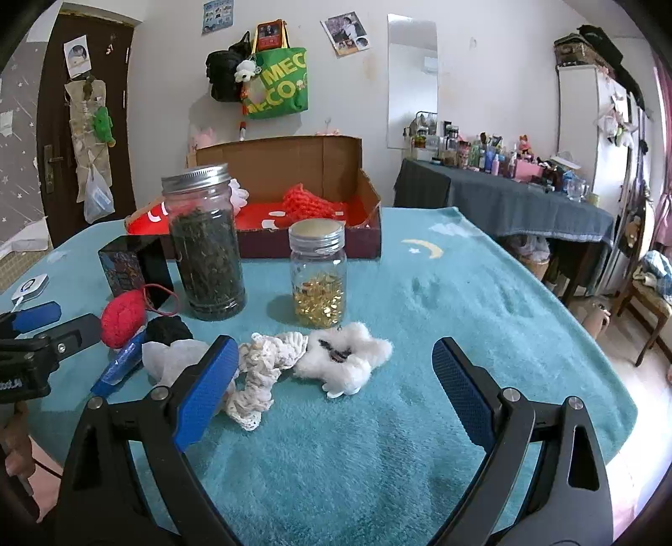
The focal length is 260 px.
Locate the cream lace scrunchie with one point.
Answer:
(261, 374)

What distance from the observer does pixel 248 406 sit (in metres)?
0.116

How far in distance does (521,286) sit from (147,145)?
199.9 centimetres

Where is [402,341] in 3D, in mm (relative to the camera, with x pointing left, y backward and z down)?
(-53, -190, 57)

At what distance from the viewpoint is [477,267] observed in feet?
0.972

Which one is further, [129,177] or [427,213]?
[129,177]

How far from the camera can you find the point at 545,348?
16.2 cm

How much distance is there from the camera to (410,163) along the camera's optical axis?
1.218m

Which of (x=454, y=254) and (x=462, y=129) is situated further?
(x=462, y=129)

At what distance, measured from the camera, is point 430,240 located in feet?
1.227

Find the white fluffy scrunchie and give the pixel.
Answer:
(345, 357)

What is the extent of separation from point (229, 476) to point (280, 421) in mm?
47

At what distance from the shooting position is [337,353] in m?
0.173

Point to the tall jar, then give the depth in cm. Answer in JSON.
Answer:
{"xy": [206, 244], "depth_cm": 17.9}

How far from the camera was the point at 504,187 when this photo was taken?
78.6 cm

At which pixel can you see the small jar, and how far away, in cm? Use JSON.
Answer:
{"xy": [319, 273], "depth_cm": 18.5}

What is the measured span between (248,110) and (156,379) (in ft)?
4.375

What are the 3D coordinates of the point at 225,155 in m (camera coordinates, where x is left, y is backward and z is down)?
(0.228, -0.478, -0.237)

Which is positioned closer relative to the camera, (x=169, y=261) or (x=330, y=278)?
(x=330, y=278)

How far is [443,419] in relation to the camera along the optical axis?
12.7cm

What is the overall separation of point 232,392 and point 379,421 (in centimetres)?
8.5
